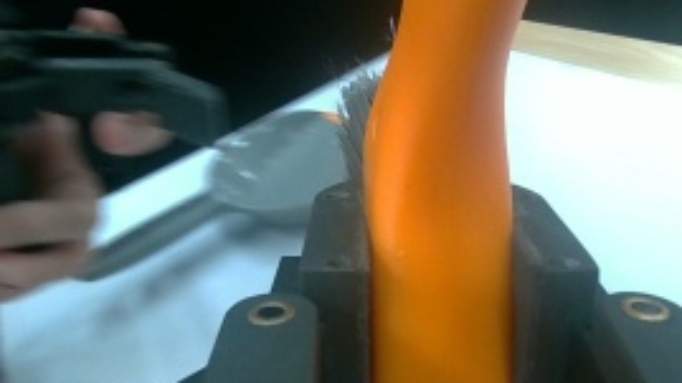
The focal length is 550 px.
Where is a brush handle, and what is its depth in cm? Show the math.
Position in the image: (444, 244)
Edge pixels: (369, 227), (511, 237)
Span in pixels = √((511 - 369)² + (237 - 227)²) = 142 px
True span ≈ 2.1 cm
Distance = focal length · true span / span in pixels = 550 · 2.1 / 142 = 8.1 cm
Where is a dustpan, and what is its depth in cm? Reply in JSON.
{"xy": [267, 176], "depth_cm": 45.2}
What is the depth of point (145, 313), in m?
0.364
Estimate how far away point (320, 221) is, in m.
0.092
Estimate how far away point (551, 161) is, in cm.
37.5
